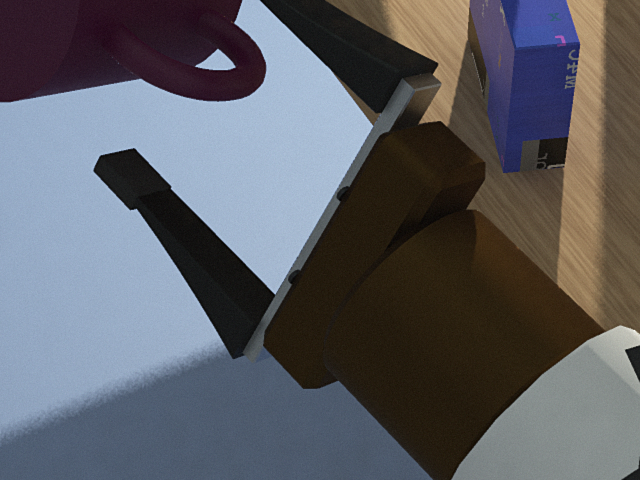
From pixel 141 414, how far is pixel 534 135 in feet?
2.74

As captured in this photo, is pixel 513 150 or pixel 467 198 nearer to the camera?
pixel 467 198

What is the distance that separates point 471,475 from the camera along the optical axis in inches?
20.12

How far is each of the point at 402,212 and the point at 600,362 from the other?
0.236 ft

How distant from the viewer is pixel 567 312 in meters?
0.53

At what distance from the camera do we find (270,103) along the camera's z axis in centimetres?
185.2

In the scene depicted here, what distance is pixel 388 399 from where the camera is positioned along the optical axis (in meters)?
0.53

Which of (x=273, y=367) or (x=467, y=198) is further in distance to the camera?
(x=273, y=367)

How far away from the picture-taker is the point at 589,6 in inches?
36.22

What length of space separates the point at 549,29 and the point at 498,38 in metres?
0.03

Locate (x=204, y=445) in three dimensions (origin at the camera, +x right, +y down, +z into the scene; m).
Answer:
(-0.096, 0.171, 1.581)

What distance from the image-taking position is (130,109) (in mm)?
1848

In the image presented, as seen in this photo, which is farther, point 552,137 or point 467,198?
point 552,137

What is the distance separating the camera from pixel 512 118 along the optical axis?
0.82m

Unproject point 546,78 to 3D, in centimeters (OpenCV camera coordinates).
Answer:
(9.6, -6.9, 80.4)

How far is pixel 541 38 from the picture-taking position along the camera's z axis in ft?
2.60
